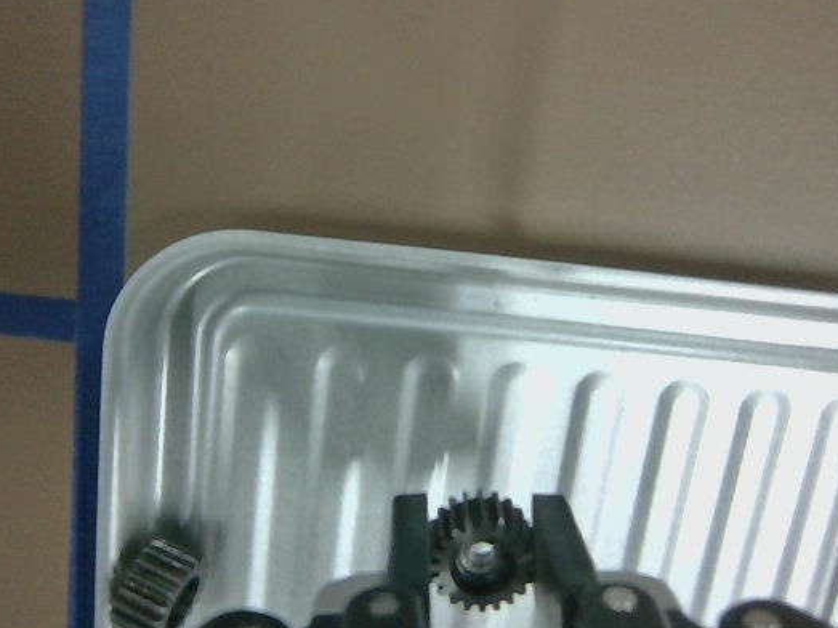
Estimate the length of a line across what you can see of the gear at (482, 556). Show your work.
True span: about 2.2 cm
Endpoints: (479, 492), (485, 609)
Span in the image = sqrt((485 - 479)^2 + (609 - 492)^2) = 117 px
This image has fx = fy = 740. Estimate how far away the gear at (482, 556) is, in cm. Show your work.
Depth = focal length * true span / span in the image = 740 * 2.2 / 117 = 13.9 cm
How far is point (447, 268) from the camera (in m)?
0.162
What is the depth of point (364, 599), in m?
0.114
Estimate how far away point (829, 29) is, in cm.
15.9
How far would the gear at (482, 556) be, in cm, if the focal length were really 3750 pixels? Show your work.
Depth = focal length * true span / span in the image = 3750 * 2.2 / 117 = 70.5 cm
